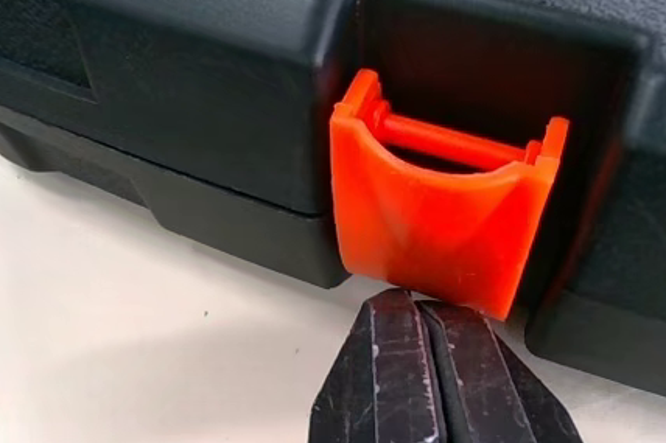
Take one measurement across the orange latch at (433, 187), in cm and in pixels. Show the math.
Actual span: about 2.5 cm
Edges: (331, 155), (539, 221)
Span in the image = sqrt((539 - 331)^2 + (221 - 155)^2) = 218 px
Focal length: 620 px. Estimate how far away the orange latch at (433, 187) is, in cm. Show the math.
Distance from the camera = focal length * actual span / span in the image = 620 * 2.5 / 218 = 7.1 cm
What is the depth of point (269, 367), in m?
0.109
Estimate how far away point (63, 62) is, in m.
0.082
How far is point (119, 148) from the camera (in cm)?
9.5
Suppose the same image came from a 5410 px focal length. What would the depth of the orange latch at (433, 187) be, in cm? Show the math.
Distance from the camera = focal length * actual span / span in the image = 5410 * 2.5 / 218 = 62.0 cm
